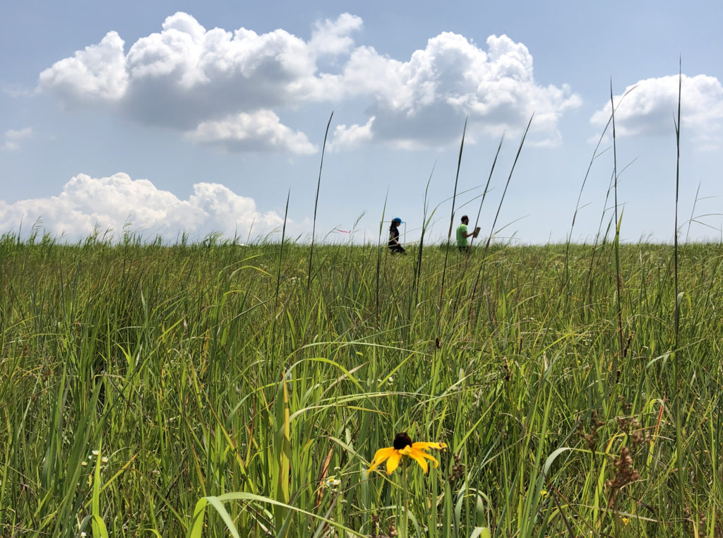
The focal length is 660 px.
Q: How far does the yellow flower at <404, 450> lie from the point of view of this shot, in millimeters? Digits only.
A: 599
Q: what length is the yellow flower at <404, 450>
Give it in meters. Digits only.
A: 0.070
